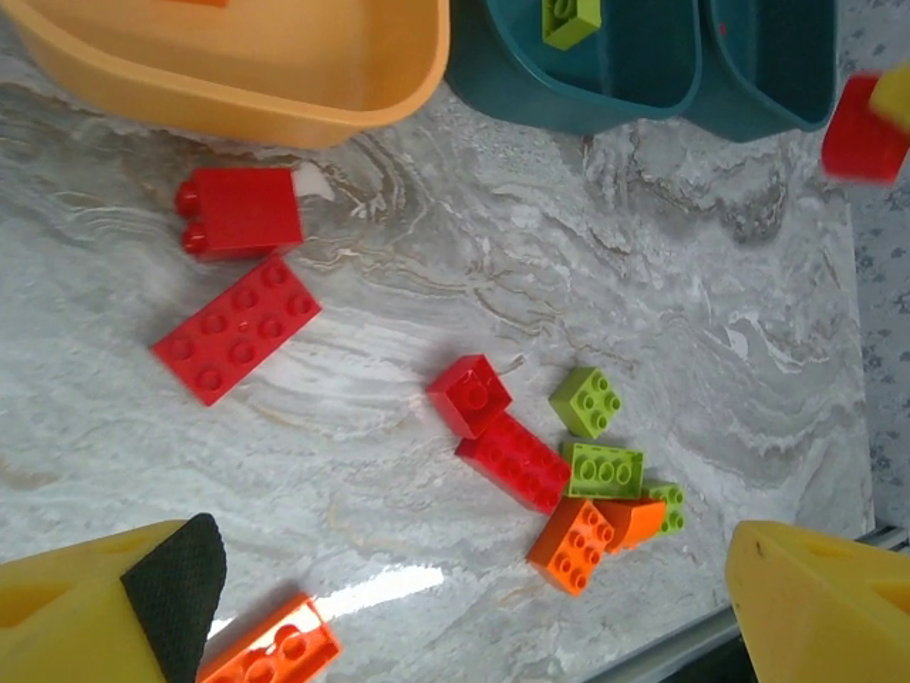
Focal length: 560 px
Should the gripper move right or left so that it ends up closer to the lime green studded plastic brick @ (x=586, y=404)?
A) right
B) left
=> A
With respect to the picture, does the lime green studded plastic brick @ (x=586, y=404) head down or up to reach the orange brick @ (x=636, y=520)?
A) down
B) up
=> A
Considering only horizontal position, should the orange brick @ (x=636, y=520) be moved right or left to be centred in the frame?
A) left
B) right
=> A
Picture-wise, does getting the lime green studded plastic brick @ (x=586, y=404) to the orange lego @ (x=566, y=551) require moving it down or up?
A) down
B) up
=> A
